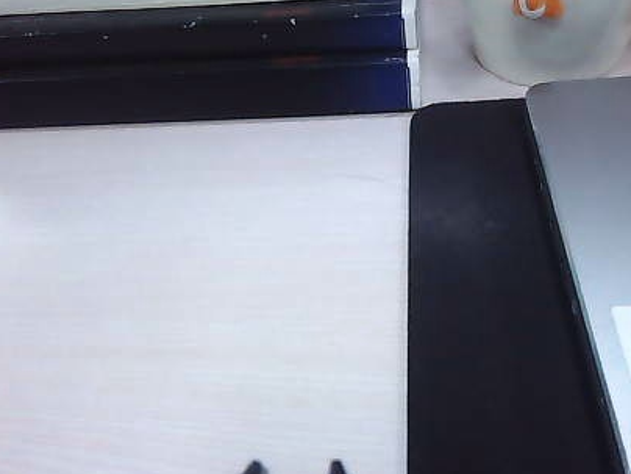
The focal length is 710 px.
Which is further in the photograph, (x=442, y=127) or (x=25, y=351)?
(x=442, y=127)

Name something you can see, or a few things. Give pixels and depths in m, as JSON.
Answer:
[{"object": "black mat", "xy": [484, 338], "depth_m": 0.235}]

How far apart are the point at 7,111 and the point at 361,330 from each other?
23.8 centimetres

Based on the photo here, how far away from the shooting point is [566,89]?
0.997 ft

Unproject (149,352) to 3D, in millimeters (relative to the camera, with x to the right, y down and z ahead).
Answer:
(-58, 41, 260)

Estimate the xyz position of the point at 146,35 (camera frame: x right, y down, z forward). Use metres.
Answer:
(-0.084, -0.100, 0.355)

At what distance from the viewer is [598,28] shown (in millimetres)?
324

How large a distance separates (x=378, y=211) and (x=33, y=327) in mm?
140

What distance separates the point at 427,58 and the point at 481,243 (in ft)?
0.502

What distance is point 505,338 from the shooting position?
23.4cm

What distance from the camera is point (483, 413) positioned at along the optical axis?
0.707 ft

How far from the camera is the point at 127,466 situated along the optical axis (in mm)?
228

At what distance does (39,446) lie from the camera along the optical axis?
0.238m

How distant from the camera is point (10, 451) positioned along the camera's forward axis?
0.783ft

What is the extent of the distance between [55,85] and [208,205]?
116 mm

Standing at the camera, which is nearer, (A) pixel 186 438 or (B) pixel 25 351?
(A) pixel 186 438

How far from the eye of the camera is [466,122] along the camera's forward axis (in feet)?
1.076

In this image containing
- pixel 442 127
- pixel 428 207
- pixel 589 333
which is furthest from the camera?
pixel 442 127
